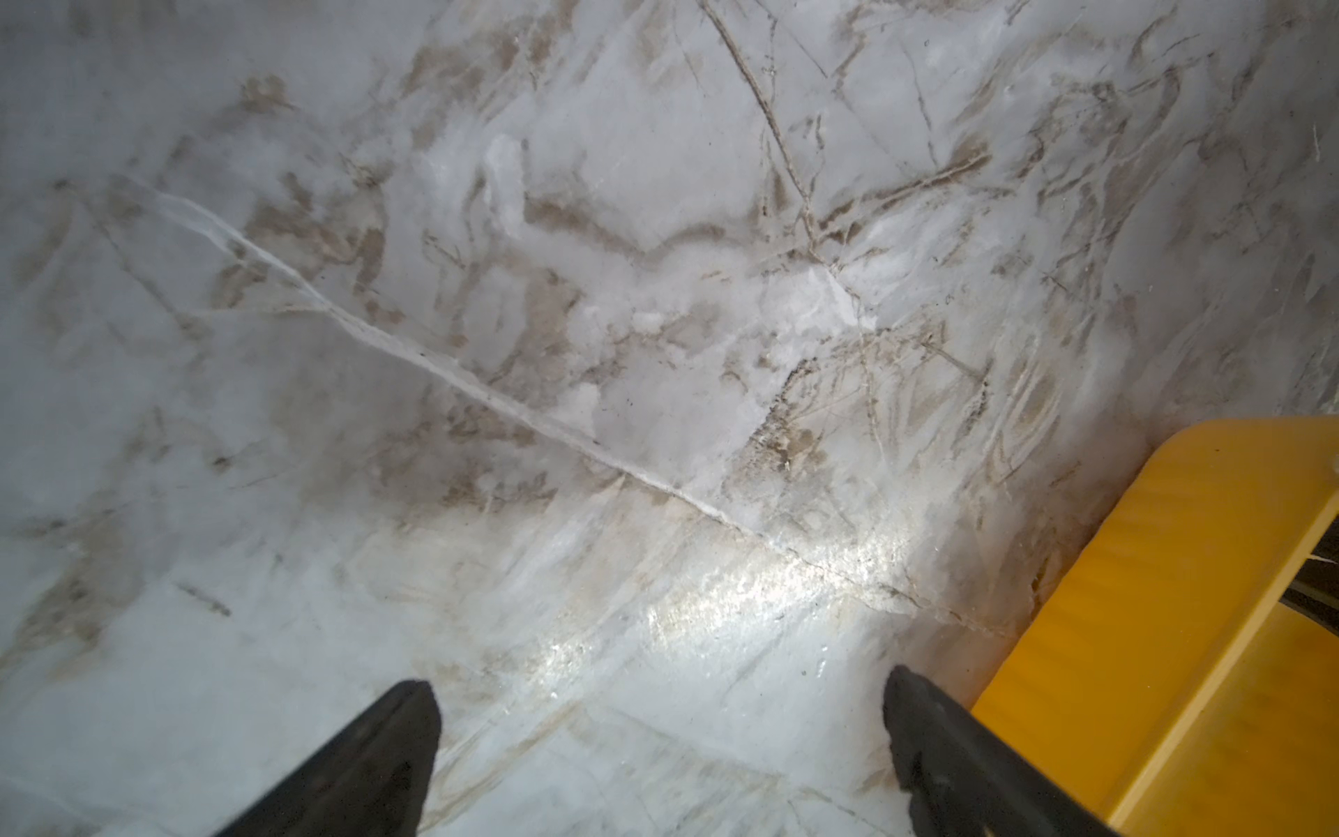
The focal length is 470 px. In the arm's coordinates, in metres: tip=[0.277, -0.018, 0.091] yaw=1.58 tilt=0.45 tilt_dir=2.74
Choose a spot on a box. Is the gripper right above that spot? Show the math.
Box: at (1174, 615)
Where the gripper would land: (620, 569)
Gap right in the picture ≈ 0.193 m
Gap up in the picture ≈ -0.013 m
Picture right, in the arm's axes = (cos(yaw), sin(yaw)) = (cos(1.58), sin(1.58)) = (-0.009, 1.000)
Picture up, in the arm's axes = (-sin(yaw), cos(yaw)) = (-1.000, -0.009)
Move = gap right * picture right + gap up * picture up = 0.193 * (-0.009, 1.000) + (-0.013) * (-1.000, -0.009) = (0.011, 0.193) m
New position = tip + move = (0.277, -0.018) + (0.011, 0.193) = (0.288, 0.175) m
Distance to move = sqrt(0.011^2 + 0.193^2) = 0.193 m
Lined up (within 0.02 m)? 0.193 >= 0.02, so no
